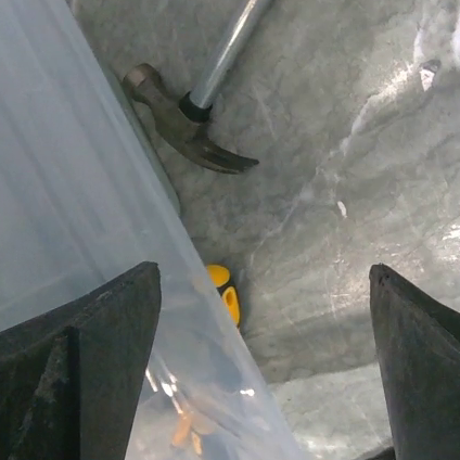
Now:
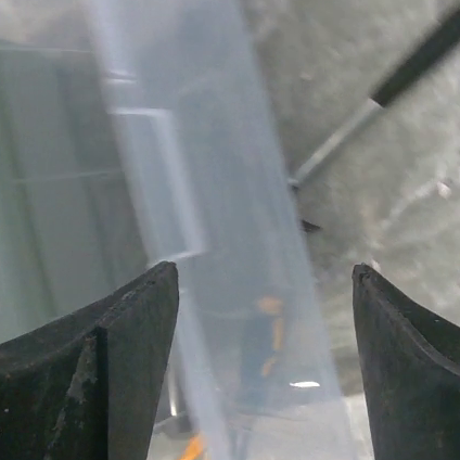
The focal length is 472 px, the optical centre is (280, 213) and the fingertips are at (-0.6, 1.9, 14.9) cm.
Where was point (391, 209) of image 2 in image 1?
[350, 121]
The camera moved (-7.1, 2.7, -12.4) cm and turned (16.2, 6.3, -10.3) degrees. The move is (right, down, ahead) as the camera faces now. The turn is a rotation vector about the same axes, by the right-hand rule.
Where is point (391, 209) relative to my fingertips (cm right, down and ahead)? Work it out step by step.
In image 1: (350, 121)
Lens distortion: small
With the camera's turn undone = (350, 121) rotated by (-16.2, -6.3, 10.3) degrees = (300, 264)
Disparity in x = 300 − 391 = -91 px
Pixels from centre = 300 − 280 = 20 px
Depth = (focal length × move right − pixels from centre × move ahead) ÷ disparity = (472 × (-7.1) − 20 × (-12.4)) ÷ (-91) = (-3351.2 − (-248)) ÷ (-91) = -3103.2 ÷ (-91) = 34.1 cm
Right of the camera = (x − centre x) × depth ÷ focal length = (391 − 280) × 34.1 ÷ 472 = 8.0 cm
Down from the camera = (y − centre y) × depth ÷ focal length = (209 − 213) × 34.1 ÷ 472 = -0.3 cm
Offset = (right, down, depth) − fingertips = (8.0, -0.3, 34.1) − (-0.6, 1.9, 14.9) = (8.6, -2.2, 19.2) cm
Would closing now pinch that exact spot? no
